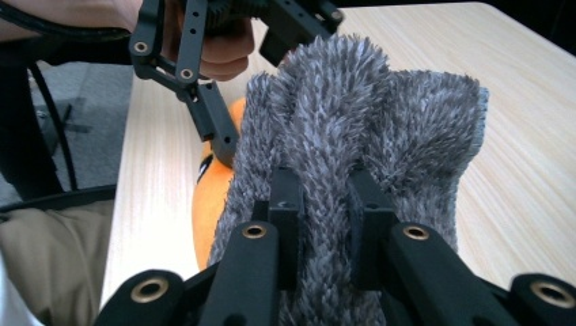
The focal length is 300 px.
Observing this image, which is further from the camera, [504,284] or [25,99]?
[25,99]

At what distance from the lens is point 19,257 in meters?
0.269

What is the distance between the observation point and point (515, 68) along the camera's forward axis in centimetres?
39.6

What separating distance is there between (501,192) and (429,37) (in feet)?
0.938

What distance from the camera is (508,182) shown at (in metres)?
0.265

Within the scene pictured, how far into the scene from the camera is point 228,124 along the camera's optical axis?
13.9cm

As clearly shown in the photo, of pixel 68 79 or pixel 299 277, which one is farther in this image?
pixel 68 79

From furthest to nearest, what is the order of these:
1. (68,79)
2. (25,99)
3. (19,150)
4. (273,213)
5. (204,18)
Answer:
(68,79)
(19,150)
(25,99)
(204,18)
(273,213)

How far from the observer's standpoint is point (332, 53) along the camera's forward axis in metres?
0.085

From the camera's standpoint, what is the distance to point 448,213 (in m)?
0.098

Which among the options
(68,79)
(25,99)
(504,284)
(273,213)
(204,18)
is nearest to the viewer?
(273,213)

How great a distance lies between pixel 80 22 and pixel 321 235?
0.853 ft

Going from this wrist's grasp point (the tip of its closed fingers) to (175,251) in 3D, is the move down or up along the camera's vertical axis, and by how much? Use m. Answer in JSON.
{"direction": "down", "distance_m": 0.054}

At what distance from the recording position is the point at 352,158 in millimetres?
87

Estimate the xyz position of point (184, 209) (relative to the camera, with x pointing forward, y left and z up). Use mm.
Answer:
(229, 80, -36)

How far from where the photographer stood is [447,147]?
92 millimetres

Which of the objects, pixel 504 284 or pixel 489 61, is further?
pixel 489 61

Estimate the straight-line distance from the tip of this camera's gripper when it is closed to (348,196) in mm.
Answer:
29

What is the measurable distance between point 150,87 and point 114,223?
0.555 feet

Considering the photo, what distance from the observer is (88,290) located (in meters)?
0.281

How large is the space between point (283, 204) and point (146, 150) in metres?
0.232

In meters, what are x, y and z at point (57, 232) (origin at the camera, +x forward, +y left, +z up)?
(0.295, 0.232, -0.070)

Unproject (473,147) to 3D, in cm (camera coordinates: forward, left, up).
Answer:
(9.4, -6.0, 0.5)

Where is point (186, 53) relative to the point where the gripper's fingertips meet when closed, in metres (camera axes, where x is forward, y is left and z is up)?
(0.030, 0.058, 0.062)

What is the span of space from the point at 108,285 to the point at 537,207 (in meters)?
0.338

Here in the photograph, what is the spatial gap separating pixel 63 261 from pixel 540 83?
58.3 cm

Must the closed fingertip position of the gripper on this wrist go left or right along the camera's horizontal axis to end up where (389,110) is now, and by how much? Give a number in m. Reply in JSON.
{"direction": "right", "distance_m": 0.023}
